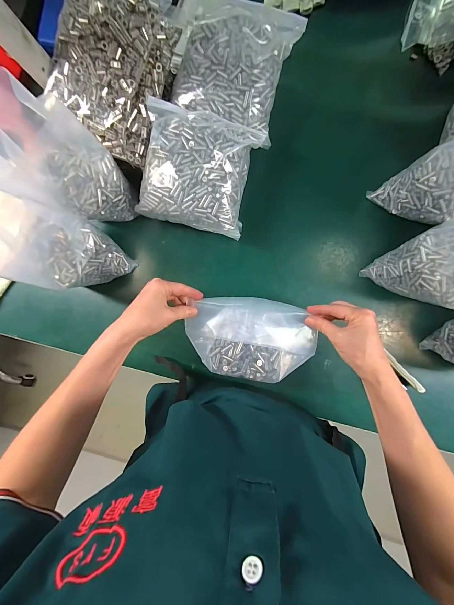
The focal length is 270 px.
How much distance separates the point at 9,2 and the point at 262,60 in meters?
0.497

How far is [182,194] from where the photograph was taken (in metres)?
0.405

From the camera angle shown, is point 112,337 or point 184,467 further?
point 112,337

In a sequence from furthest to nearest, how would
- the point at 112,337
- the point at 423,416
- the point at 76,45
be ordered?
1. the point at 423,416
2. the point at 76,45
3. the point at 112,337

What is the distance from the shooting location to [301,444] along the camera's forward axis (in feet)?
0.885

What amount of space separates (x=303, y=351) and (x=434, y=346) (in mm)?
250

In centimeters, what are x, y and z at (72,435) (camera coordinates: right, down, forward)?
(-17.0, 14.5, 29.6)

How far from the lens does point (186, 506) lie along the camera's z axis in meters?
0.166

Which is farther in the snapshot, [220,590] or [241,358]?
[241,358]

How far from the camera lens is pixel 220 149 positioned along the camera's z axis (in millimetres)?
397

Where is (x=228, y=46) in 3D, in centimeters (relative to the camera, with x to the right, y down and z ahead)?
(0.2, -37.8, 38.4)

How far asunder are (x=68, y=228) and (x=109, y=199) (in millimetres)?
82

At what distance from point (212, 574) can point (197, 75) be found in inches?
21.59

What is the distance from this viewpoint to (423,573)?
0.272m

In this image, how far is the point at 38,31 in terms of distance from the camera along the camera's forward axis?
0.466 meters

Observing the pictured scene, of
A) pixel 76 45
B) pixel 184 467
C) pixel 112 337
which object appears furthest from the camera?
pixel 76 45

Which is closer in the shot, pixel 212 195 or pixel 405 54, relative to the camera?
pixel 212 195

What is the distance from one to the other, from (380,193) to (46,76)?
0.558 meters

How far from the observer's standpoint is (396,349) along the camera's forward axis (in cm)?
47.3

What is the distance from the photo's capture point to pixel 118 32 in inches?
14.12

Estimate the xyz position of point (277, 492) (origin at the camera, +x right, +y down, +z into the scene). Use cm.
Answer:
(3.3, 12.8, 18.6)

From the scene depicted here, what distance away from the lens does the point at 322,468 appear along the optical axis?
237mm

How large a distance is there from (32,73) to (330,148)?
1.632ft
